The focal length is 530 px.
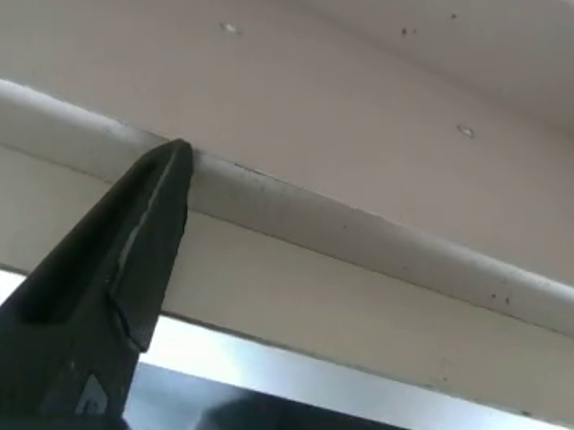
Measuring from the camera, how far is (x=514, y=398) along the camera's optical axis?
0.469 ft

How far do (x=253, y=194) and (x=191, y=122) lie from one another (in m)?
0.026

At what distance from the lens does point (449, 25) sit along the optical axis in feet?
0.774

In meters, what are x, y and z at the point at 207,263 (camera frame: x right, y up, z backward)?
(-0.020, -0.012, -0.142)

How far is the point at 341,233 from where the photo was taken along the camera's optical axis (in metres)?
0.154

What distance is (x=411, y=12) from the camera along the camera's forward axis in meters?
0.234

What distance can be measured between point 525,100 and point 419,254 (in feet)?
0.467

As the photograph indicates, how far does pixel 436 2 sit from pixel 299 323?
0.551ft

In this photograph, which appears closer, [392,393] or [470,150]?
[392,393]

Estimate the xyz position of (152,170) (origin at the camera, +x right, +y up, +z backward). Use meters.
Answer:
(-0.027, 0.009, -0.114)

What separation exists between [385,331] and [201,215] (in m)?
0.060

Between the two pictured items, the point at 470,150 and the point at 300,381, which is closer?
the point at 300,381

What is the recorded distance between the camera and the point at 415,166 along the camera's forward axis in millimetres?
175

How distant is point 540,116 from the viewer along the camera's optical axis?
25.3cm

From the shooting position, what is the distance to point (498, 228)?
166 mm

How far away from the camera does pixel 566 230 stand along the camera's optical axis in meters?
0.179

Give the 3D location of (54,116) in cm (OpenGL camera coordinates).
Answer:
(-5.8, 2.5, -14.2)

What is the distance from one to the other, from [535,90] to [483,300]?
13.9 centimetres

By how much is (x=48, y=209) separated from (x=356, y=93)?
0.110 metres

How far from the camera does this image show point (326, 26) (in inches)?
9.11
